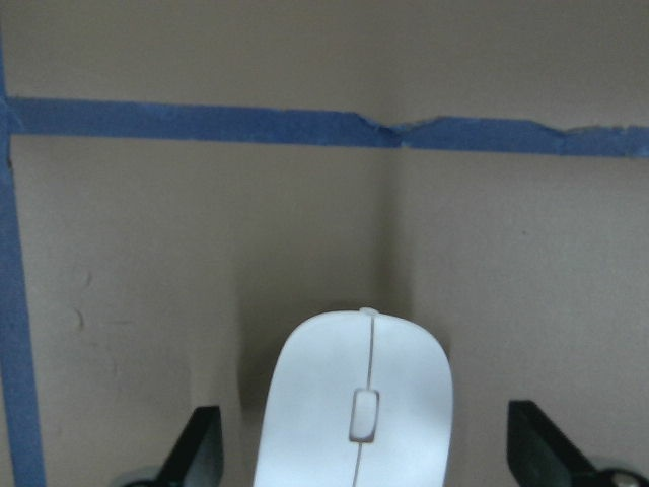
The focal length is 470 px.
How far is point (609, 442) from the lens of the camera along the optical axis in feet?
0.566

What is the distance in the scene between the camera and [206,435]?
12.8 centimetres

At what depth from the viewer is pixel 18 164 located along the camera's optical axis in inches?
5.24

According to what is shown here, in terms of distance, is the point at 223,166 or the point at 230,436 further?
the point at 230,436

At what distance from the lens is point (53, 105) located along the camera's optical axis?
0.428 ft

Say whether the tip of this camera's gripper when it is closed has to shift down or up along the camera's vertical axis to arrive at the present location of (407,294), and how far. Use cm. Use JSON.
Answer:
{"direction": "up", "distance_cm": 4.1}

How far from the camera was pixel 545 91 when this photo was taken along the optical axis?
0.141 m

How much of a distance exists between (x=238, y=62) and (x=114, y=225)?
0.060 meters

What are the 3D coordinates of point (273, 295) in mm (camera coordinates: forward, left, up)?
(148, 17, -16)

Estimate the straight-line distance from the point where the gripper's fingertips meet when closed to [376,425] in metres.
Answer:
0.022

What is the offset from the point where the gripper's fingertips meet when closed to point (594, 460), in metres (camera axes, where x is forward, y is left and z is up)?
(0.013, -0.087, -0.023)

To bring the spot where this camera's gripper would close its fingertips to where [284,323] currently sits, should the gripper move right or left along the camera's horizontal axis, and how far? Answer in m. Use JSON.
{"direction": "left", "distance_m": 0.025}

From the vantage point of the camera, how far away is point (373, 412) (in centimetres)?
13.9

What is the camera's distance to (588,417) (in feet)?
0.555

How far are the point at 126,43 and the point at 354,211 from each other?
0.079 m

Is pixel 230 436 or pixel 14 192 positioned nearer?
pixel 14 192

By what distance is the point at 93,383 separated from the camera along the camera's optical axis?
15.0 centimetres

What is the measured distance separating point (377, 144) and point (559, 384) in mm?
106

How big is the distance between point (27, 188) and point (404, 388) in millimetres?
124

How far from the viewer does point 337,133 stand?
139mm

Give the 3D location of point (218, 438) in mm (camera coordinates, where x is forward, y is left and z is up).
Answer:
(141, 32, -58)

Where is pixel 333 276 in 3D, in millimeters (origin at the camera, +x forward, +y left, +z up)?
(149, -2, -10)

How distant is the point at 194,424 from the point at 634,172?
0.507ft

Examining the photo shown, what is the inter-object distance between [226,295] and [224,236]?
0.062 feet
